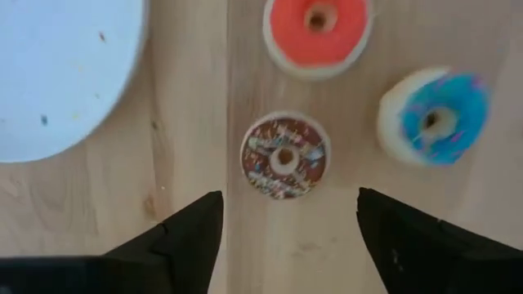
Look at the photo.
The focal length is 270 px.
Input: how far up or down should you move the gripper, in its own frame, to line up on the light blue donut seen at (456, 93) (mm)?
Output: 38 mm up
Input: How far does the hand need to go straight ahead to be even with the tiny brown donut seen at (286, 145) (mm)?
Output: 45 mm
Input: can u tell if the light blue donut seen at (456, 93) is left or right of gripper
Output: right
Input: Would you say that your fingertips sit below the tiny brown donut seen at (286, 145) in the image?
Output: yes
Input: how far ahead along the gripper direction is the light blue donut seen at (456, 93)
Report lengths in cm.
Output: 2.8 cm
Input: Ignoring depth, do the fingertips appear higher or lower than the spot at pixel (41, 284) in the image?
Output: higher
